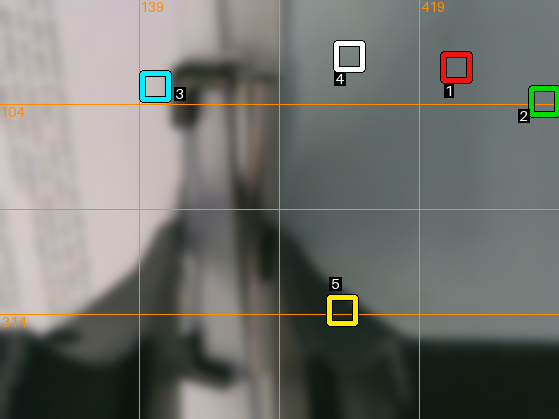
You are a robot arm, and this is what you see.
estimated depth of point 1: 102 millimetres
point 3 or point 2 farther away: point 3
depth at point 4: 111 millimetres
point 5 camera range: 89 millimetres
